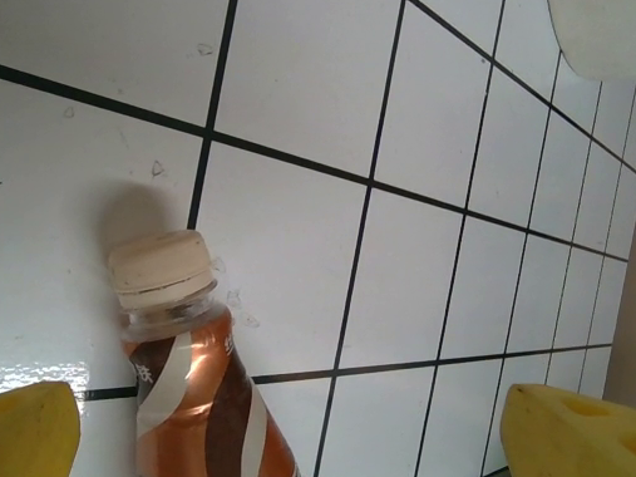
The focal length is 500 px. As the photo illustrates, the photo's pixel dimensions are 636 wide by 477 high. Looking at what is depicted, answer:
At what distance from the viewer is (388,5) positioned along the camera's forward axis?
0.249 m

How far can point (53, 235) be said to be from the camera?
0.152m

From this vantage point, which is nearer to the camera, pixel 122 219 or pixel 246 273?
pixel 122 219

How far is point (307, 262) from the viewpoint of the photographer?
0.235m

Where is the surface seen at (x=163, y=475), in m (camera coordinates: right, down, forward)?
(-0.048, 0.073, 0.152)

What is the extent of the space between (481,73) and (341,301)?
17.7 centimetres

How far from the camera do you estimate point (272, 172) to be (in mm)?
212

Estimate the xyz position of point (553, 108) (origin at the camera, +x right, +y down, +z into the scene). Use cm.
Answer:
(18.7, -10.3, 40.4)

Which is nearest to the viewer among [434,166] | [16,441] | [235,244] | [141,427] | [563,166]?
[16,441]

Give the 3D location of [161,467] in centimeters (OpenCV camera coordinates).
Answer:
(-4.9, 7.1, 15.1)

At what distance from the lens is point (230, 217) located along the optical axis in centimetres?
20.0

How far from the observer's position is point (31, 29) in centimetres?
13.9

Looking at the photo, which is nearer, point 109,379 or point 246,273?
point 109,379

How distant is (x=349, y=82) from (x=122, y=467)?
191 millimetres

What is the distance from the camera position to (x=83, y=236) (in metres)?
0.159

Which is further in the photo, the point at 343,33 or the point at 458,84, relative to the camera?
the point at 458,84

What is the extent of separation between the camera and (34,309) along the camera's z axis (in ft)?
0.497

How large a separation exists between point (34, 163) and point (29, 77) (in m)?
0.026

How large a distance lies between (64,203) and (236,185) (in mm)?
68

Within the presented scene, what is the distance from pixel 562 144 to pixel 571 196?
54mm

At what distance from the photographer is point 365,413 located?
284 mm

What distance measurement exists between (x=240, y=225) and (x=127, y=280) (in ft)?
0.195

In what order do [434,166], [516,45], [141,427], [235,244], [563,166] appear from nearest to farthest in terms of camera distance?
[141,427] → [235,244] → [434,166] → [516,45] → [563,166]
